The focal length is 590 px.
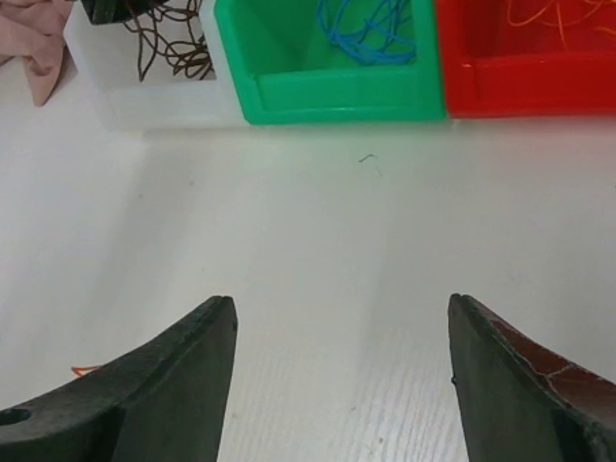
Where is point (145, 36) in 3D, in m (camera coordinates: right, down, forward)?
(-0.112, -0.135, 0.415)

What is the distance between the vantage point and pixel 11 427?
6.9 centimetres

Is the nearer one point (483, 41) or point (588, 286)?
point (588, 286)

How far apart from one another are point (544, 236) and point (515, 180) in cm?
3.3

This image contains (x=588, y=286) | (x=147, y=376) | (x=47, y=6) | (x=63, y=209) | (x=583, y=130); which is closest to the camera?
(x=147, y=376)

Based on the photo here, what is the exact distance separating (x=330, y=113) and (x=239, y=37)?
0.064 meters

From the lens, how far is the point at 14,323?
43.1cm

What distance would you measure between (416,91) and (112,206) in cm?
23.8

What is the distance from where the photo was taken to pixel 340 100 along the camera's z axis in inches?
12.40

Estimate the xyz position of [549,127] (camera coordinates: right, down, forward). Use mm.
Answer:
(123, -52, 291)

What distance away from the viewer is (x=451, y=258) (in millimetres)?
292

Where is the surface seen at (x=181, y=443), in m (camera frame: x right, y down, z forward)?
(-0.021, 0.036, 0.101)

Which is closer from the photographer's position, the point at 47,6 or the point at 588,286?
the point at 588,286

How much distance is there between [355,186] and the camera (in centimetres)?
33.4

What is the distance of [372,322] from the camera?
30.1cm

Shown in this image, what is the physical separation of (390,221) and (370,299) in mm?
44

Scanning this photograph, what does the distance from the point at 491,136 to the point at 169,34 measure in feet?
0.830

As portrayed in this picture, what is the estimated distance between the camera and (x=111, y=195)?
16.85 inches

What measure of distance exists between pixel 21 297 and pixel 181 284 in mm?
146

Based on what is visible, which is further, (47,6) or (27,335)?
(47,6)

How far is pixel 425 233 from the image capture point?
304mm

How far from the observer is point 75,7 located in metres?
0.382

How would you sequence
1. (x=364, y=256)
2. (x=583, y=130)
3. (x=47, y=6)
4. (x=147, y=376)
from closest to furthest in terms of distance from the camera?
(x=147, y=376) < (x=583, y=130) < (x=364, y=256) < (x=47, y=6)
